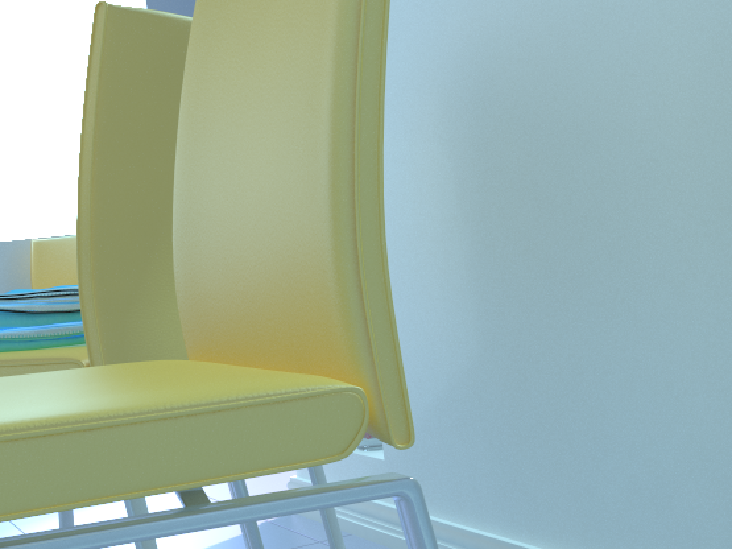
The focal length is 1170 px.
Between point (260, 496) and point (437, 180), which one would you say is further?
point (437, 180)

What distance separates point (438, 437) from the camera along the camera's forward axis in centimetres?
158

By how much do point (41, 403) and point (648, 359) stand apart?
0.70 m

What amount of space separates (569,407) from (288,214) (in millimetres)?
669

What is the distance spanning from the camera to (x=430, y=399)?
1588mm

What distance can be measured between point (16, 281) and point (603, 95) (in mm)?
5171

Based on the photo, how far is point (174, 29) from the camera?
1.16 metres

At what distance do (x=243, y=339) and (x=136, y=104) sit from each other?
0.39 meters

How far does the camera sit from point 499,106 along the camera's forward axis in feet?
4.48

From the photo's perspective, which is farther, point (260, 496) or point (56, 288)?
point (56, 288)

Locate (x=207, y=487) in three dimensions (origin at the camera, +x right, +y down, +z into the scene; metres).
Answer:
(-0.32, 0.44, 2.37)

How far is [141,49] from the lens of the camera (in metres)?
1.13

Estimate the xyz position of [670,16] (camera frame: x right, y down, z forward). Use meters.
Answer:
(0.28, -0.24, 1.10)

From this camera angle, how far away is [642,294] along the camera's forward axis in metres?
1.18

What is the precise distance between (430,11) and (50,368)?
66 centimetres

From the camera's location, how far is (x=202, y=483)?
58 cm

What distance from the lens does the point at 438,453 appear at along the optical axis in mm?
1584

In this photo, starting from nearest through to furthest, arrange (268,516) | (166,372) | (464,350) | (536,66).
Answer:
(268,516), (166,372), (536,66), (464,350)

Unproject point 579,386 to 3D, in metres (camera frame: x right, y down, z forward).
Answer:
(0.24, 0.12, 1.29)

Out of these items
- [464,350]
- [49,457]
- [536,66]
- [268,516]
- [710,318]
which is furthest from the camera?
[464,350]

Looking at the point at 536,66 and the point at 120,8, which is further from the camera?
the point at 536,66

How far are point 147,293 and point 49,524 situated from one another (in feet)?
3.85

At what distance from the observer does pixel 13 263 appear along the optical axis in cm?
595
